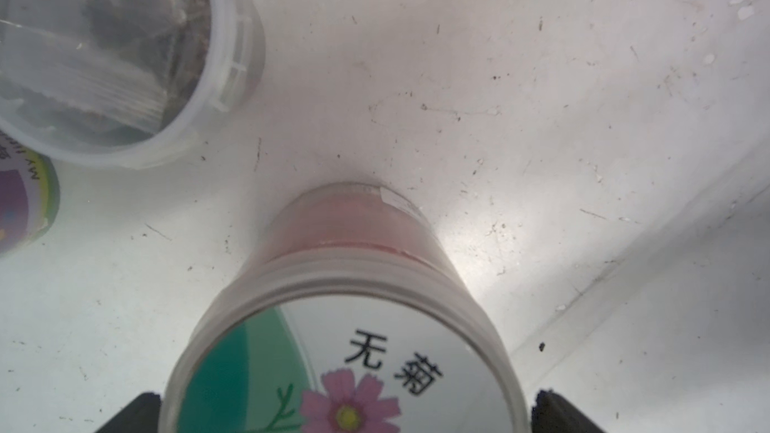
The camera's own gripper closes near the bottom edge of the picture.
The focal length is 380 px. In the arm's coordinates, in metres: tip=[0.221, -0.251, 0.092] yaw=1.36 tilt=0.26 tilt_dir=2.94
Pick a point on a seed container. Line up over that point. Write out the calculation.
Seed container: at (348, 393)
Spot straight below the gripper: (354, 414)
Gap right in the picture ≈ -0.001 m
Gap up in the picture ≈ 0.015 m
Picture right, in the arm's axes = (cos(yaw), sin(yaw)) = (cos(1.36), sin(1.36)) = (0.209, 0.978)
Picture up, in the arm's axes = (-sin(yaw), cos(yaw)) = (-0.978, 0.209)
Move = gap right · picture right + gap up · picture up = -0.001 · (0.209, 0.978) + 0.015 · (-0.978, 0.209) = (-0.015, 0.002) m
Goal = tip + move = (0.221, -0.251) + (-0.015, 0.002) = (0.206, -0.249) m
Distance to move = √((-0.015)² + 0.002²) = 0.015 m
Lined up before the move (within 0.02 m)? 0.015 < 0.02, so yes
